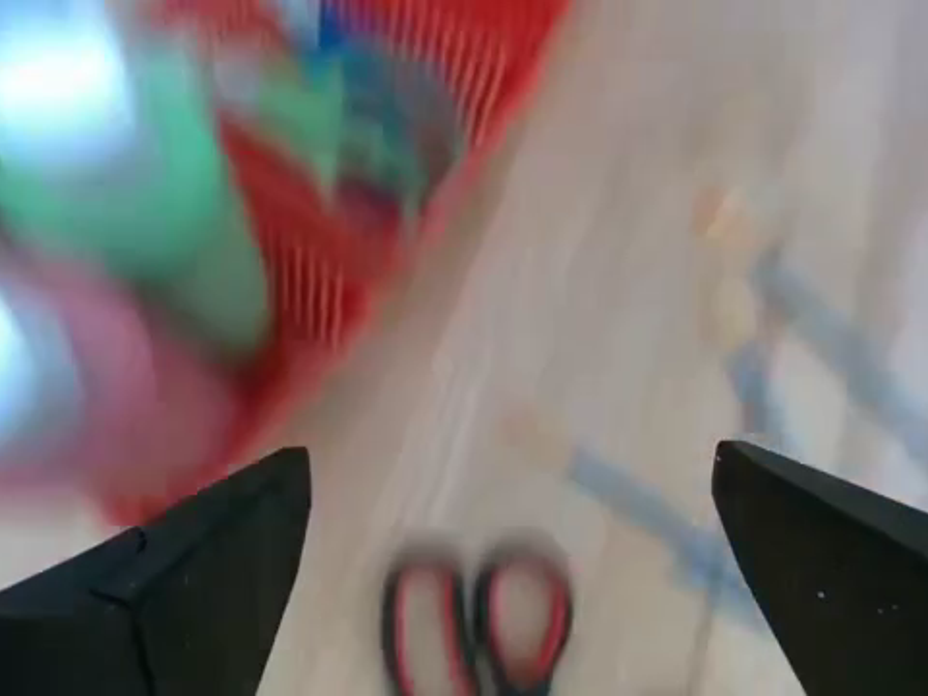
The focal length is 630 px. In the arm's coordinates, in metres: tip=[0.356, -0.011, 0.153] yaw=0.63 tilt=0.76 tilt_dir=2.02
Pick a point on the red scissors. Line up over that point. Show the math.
Red scissors: pixel (484, 619)
Where the gripper would land: (412, 550)
Offset right in the image ≈ 0.029 m
Offset up in the image ≈ -0.026 m
Image right, in the arm's axes = (cos(yaw), sin(yaw)) = (cos(0.63), sin(0.63)) = (0.808, 0.589)
Image up, in the arm's axes = (-sin(yaw), cos(yaw)) = (-0.589, 0.808)
Move = offset right · image right + offset up · image up = 0.029 · (0.808, 0.589) + (-0.026) · (-0.589, 0.808) = (0.039, -0.004) m
Target = tip + move = (0.356, -0.011) + (0.039, -0.004) = (0.395, -0.015) m
Distance to move = √(0.039² + (-0.004)²) = 0.039 m
Lined up before moving (within 0.02 m)? 0.039 ≥ 0.02, so no
